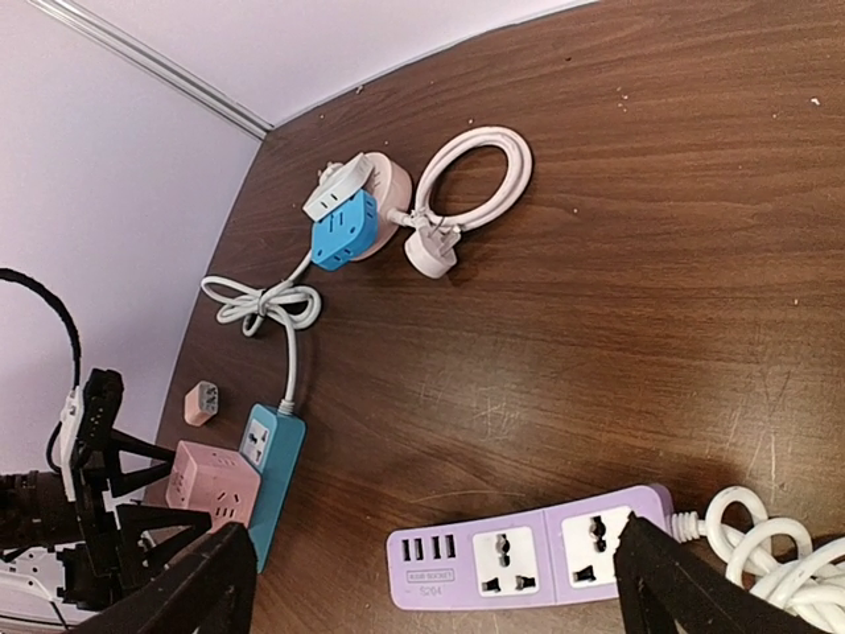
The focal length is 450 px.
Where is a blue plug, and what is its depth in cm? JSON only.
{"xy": [345, 234], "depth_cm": 35.0}
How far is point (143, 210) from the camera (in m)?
0.625
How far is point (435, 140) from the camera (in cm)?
39.8
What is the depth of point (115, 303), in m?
0.596
